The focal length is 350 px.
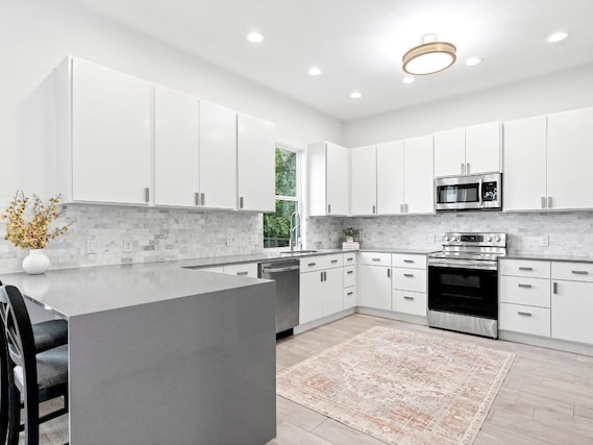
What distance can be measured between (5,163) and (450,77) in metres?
4.42

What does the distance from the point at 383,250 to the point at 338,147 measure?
1.64 m

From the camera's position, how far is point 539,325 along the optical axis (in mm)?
3602

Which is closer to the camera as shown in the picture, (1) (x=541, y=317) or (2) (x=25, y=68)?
(2) (x=25, y=68)

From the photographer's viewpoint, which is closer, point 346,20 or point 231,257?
point 346,20

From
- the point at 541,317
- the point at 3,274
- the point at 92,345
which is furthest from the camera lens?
the point at 541,317

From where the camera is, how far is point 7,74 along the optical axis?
2.53 m

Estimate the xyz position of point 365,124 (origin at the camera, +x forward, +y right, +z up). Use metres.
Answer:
(5.70, 1.11, 1.59)

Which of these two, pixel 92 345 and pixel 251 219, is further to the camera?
pixel 251 219

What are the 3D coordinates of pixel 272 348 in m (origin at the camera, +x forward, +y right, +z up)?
(1.98, -0.13, -0.71)

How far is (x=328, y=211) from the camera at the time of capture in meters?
4.98

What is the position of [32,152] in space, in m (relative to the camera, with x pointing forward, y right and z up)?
(2.64, -1.96, 0.52)

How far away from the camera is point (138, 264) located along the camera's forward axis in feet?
10.3

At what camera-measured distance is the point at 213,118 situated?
135 inches

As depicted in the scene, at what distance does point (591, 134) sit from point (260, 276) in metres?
3.66

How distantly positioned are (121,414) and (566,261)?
12.9ft

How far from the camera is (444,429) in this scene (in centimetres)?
214

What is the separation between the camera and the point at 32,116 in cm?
264

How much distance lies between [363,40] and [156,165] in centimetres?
223

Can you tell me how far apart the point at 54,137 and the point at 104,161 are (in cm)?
44

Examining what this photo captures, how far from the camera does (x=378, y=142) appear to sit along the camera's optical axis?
18.1 ft

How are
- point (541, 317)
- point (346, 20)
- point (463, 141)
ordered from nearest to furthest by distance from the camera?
point (346, 20) < point (541, 317) < point (463, 141)

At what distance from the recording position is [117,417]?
4.42ft
